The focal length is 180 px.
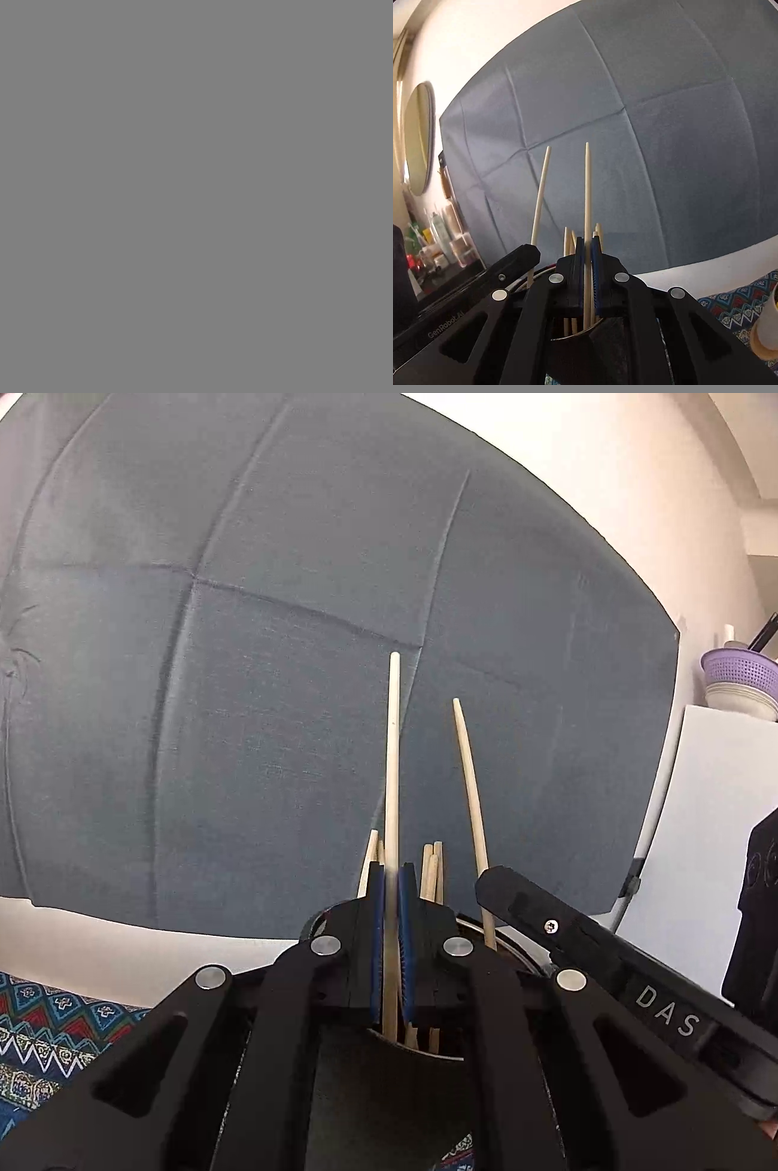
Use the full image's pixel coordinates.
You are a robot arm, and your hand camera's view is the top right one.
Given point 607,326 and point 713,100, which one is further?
point 713,100

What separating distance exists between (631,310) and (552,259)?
37.2 cm

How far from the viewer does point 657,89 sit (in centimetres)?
24.5

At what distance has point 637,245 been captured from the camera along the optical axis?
12.59 inches

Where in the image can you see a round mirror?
[418, 139]

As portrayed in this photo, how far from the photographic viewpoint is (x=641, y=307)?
59 millimetres

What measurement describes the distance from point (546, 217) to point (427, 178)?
662mm

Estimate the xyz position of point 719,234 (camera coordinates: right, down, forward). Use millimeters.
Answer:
(242, 74, 259)

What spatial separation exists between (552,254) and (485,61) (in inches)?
21.36

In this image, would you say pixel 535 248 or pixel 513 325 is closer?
pixel 513 325

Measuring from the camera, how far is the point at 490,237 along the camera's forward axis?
0.48m

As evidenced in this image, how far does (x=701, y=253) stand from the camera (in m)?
0.28

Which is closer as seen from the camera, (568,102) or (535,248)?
(535,248)

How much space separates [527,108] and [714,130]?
0.35 metres

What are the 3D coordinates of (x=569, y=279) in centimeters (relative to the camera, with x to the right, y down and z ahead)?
(-0.7, 4.2, 8.1)

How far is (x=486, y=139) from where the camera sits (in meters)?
0.40

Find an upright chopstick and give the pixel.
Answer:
(587, 192)

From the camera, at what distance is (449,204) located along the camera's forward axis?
1.680ft

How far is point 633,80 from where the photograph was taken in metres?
0.26
